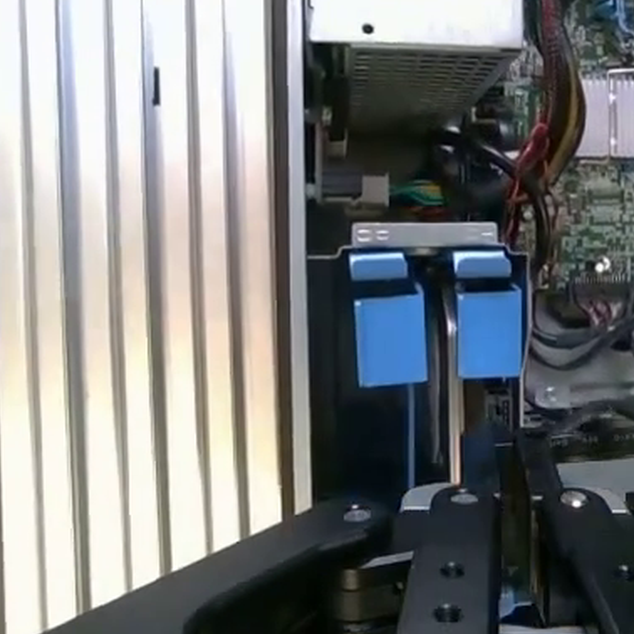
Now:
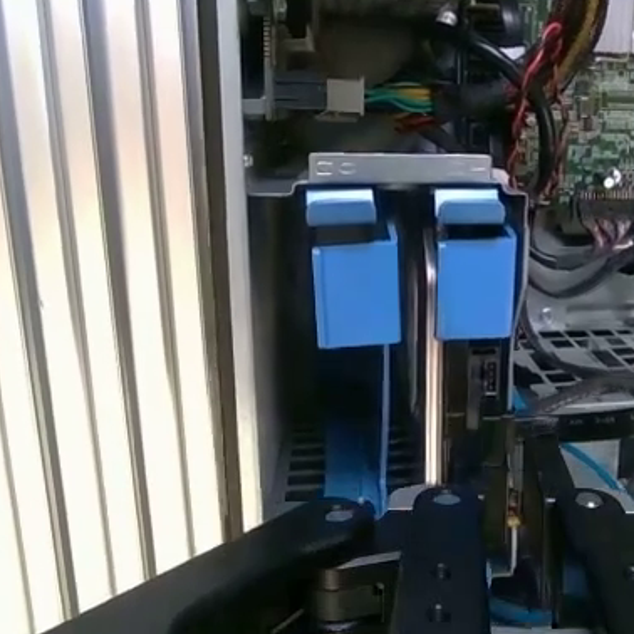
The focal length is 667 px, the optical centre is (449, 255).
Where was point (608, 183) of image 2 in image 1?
[598, 268]
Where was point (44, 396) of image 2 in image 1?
[84, 482]
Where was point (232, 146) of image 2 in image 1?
[296, 219]
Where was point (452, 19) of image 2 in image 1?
[457, 129]
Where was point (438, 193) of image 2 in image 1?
[456, 254]
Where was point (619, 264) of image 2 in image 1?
[614, 337]
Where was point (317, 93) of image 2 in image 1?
[355, 181]
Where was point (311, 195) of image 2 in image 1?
[353, 257]
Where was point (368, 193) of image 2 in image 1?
[399, 255]
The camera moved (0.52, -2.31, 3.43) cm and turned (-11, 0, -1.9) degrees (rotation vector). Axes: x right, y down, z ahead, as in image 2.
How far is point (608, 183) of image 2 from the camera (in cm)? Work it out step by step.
Same point in image 1: (598, 268)
Lens distortion: small
With the camera's turn undone = (598, 268) rotated by (11, 0, 1.9) degrees = (602, 144)
Parallax in y = 144 - 183 = -39 px
Pixels from centre = 144 - 255 = -111 px
Depth = (focal length * move down - pixels from centre * move ahead) / parallax = (667 * (-2.31) - (-111) * 3.43) / (-39) = (-1540.77 - (-380.73)) / (-39) = -1160.04 / (-39) = 29.7 cm
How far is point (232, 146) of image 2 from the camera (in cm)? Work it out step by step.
Same point in image 1: (296, 219)
Lens distortion: small
With the camera's turn undone = (296, 219) rotated by (11, 0, 1.9) degrees = (295, 82)
Parallax in y = 82 - 146 = -64 px
Pixels from centre = 82 - 255 = -173 px
Depth = (focal length * move down - pixels from centre * move ahead) / parallax = (667 * (-2.31) - (-173) * 3.43) / (-64) = (-1540.77 - (-593.39)) / (-64) = -947.38 / (-64) = 14.8 cm
